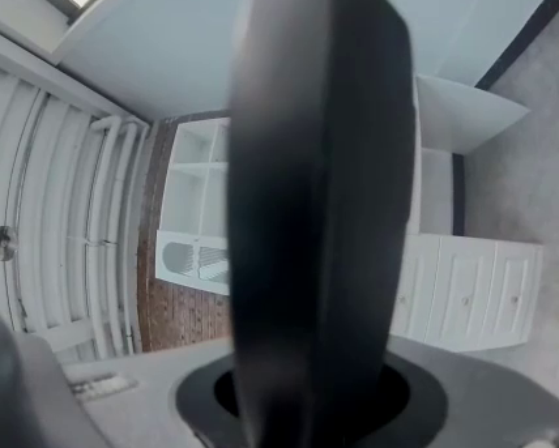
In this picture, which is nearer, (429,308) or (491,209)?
(429,308)

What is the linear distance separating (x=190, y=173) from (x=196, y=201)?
22.0 centimetres

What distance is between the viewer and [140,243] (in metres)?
1.67

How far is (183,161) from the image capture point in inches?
50.36

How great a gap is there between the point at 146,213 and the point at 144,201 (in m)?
0.12

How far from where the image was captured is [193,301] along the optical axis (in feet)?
4.81

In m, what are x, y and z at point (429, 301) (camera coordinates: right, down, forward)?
(0.445, 0.238, 0.467)

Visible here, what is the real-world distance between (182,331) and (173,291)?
0.33 metres

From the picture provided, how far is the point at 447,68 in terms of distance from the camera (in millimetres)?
612

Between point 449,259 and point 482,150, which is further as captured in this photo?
point 482,150

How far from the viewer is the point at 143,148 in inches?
68.51

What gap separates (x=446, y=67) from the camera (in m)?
0.61

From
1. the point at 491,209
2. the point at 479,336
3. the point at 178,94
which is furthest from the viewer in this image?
the point at 178,94

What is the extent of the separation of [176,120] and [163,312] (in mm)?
1697

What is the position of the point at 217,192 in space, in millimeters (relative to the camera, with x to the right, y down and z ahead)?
(-386, -192, 1221)

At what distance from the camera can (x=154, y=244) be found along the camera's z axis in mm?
1616

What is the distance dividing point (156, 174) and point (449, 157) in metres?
2.33

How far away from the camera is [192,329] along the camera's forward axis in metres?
1.46

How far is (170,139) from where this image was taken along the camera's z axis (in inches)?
65.83

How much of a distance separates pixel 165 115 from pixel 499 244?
248.7 centimetres

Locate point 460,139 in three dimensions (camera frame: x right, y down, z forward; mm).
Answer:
(1006, -504, 789)

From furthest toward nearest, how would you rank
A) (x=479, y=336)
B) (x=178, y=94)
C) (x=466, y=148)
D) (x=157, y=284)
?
(x=157, y=284)
(x=178, y=94)
(x=466, y=148)
(x=479, y=336)

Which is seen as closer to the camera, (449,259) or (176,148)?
(449,259)
